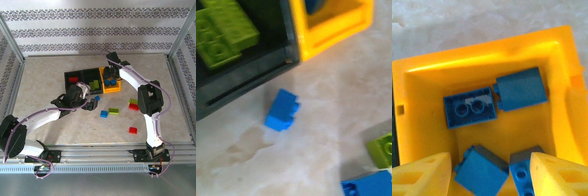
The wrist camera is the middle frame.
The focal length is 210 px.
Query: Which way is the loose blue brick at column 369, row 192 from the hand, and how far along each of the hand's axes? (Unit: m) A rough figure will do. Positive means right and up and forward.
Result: (0.06, -0.08, 0.07)
